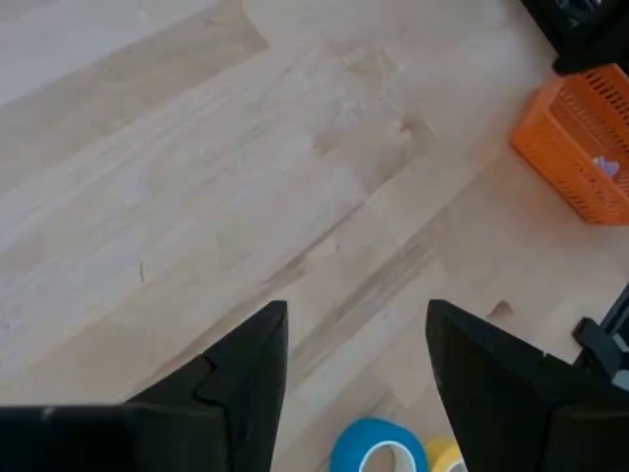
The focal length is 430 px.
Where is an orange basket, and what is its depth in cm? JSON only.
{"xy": [591, 123], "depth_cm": 44.2}
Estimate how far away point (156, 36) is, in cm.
30.1
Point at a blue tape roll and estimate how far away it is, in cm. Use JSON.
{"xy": [372, 433], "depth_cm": 28.0}
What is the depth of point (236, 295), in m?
0.286
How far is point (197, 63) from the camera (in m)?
0.307
